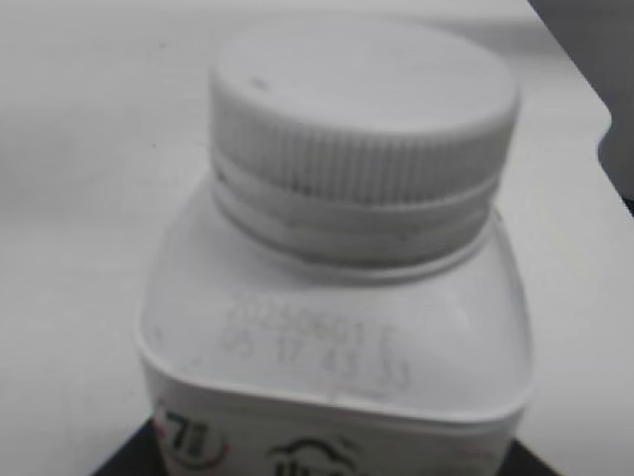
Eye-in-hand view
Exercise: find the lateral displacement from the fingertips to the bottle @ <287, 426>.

0.4 cm to the left

